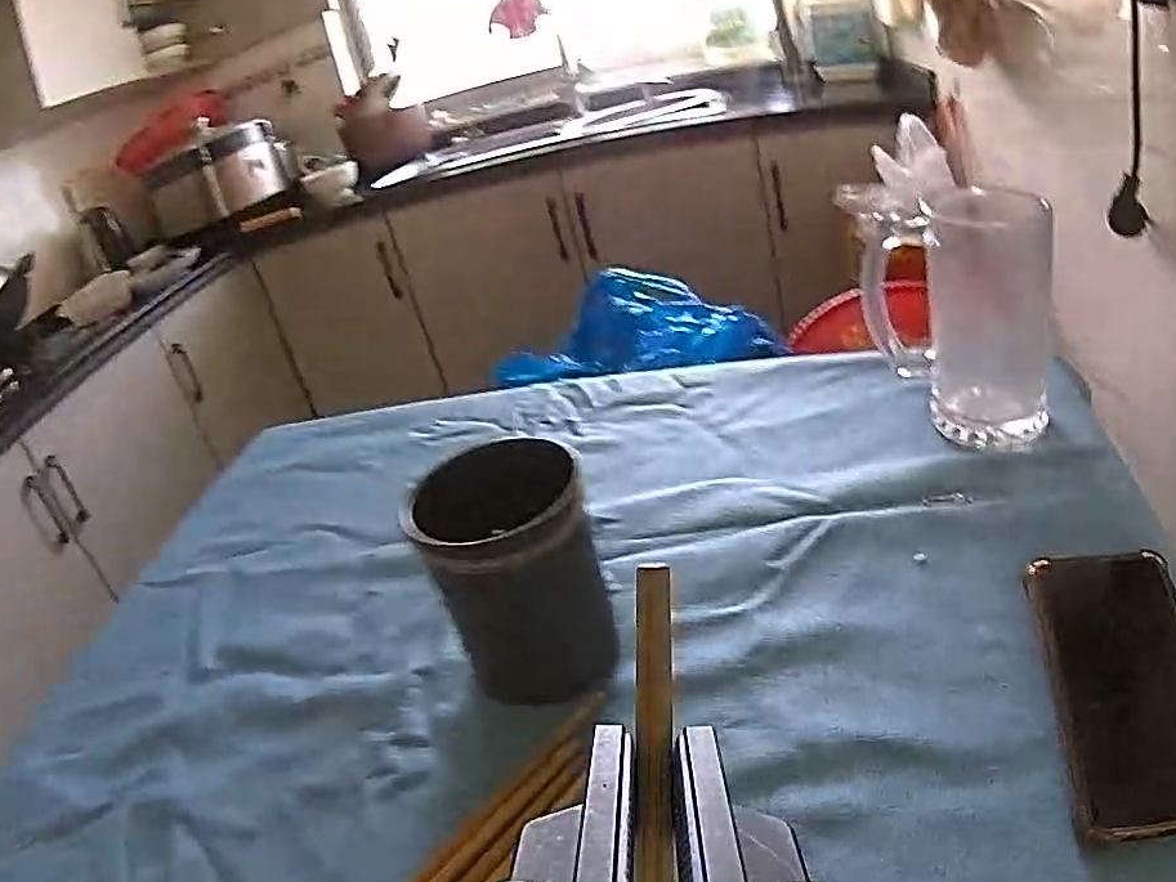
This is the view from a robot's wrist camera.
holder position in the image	column 514, row 589
